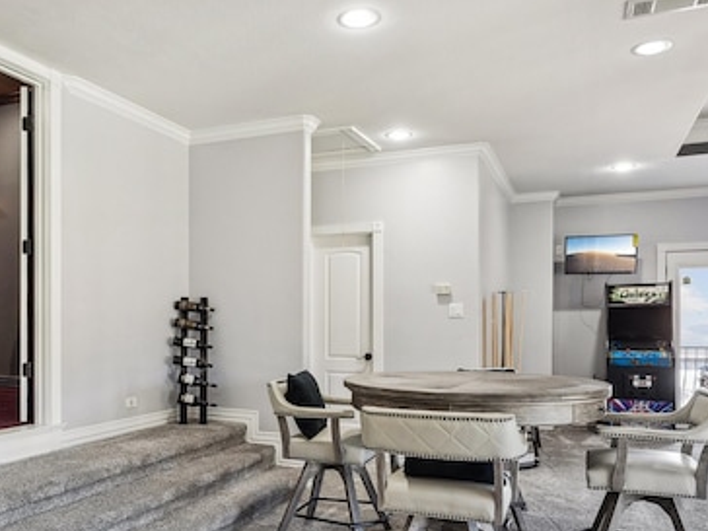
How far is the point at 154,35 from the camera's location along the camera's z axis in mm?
3650

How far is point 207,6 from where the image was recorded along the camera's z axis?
3.33m

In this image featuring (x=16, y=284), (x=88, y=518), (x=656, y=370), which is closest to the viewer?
(x=88, y=518)

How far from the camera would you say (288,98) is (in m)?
4.71

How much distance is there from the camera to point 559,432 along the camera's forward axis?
724 centimetres

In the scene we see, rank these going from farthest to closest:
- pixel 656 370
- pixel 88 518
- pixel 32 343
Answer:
pixel 656 370, pixel 32 343, pixel 88 518

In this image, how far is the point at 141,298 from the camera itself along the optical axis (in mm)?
4811

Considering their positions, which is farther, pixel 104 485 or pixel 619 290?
pixel 619 290

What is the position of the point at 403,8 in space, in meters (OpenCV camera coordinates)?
(0.23, -1.25, 3.41)

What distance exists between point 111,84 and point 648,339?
21.0 ft

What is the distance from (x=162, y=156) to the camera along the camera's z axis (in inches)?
204

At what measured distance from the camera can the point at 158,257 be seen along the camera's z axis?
5.04m

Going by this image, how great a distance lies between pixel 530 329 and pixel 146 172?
5.12 m

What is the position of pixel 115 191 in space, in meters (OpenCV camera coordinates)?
(-1.72, -0.53, 4.62)

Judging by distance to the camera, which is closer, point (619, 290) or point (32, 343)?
point (32, 343)

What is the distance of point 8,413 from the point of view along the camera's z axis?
4434 mm

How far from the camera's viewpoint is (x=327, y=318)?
613 cm

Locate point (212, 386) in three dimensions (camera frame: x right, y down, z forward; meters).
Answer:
(-1.14, 0.98, 5.09)

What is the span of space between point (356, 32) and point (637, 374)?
18.5 feet

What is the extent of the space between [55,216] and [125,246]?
0.71 meters

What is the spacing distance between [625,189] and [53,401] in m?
6.92

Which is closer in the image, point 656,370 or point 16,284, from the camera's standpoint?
point 16,284

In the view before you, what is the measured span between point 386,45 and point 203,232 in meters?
2.28
